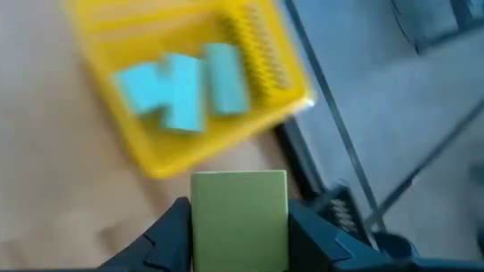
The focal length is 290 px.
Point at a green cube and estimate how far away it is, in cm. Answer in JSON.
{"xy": [239, 221], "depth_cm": 8.5}
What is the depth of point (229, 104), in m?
0.240
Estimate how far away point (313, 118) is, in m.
1.599
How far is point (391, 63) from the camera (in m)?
2.120
